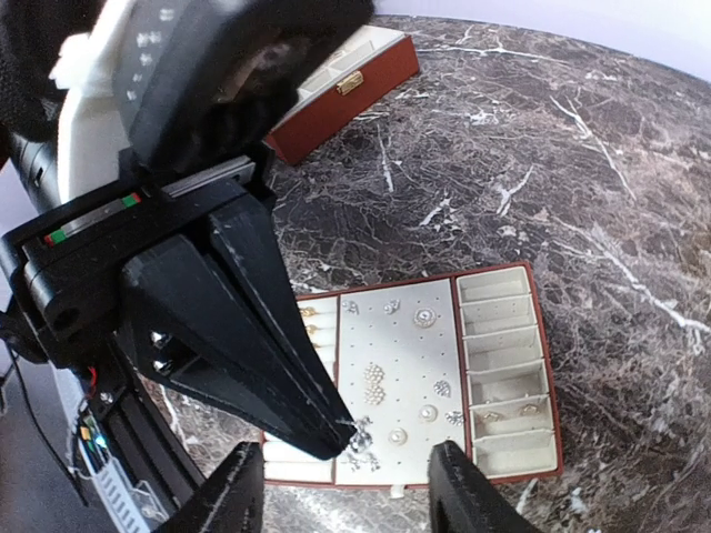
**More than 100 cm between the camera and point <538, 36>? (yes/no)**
No

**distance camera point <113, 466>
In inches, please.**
About 12.3 in.

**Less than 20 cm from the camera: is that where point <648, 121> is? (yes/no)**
No

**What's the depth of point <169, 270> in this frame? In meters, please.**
Somewhere near 0.087 m.

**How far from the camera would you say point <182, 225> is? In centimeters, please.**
Maybe 9.5 cm.

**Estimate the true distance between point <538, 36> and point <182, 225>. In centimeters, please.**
The distance is about 58.0 cm.

